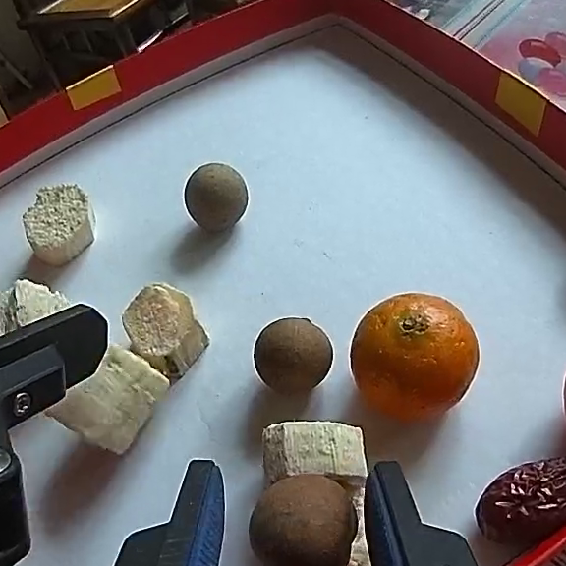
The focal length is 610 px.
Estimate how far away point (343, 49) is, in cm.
27.2
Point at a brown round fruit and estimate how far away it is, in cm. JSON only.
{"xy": [304, 520], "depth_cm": 11.9}
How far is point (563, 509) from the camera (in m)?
0.130
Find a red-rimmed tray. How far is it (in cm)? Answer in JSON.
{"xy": [396, 160], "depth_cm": 22.2}
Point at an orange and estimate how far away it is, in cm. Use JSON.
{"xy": [413, 346], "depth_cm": 14.6}
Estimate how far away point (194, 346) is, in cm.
18.1
